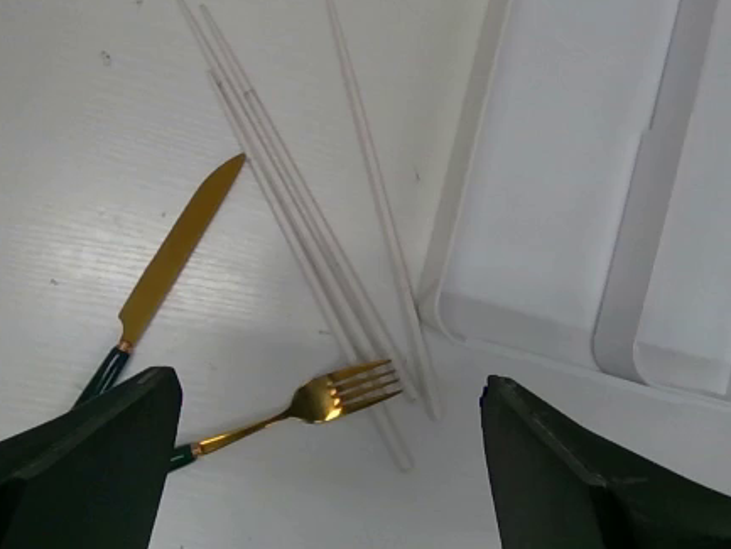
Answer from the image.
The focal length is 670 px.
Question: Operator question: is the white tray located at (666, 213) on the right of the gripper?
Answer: Yes

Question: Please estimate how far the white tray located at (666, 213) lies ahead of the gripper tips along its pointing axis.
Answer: Approximately 187 millimeters

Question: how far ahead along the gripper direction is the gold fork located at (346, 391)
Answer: Approximately 107 millimeters

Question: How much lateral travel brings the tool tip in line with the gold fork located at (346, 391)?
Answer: Right: 2 millimeters

